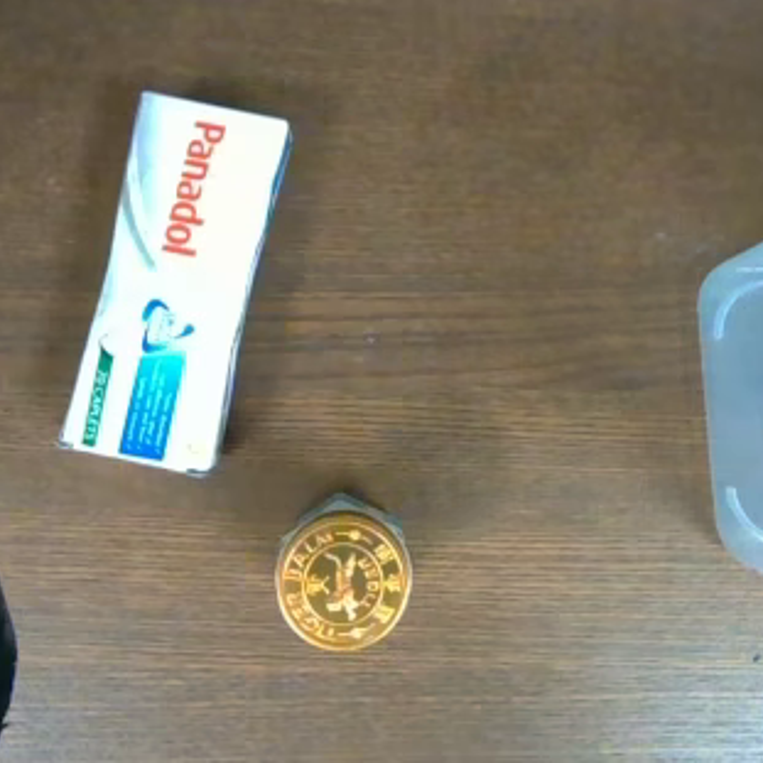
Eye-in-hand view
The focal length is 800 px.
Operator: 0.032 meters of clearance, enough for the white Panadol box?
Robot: No
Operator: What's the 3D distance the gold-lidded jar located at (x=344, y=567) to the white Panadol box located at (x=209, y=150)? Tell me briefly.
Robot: Somewhere around 0.142 meters.
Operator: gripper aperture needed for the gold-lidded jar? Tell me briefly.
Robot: 0.041 meters, roughly.
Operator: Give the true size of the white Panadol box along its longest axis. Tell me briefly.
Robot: 0.118 meters.
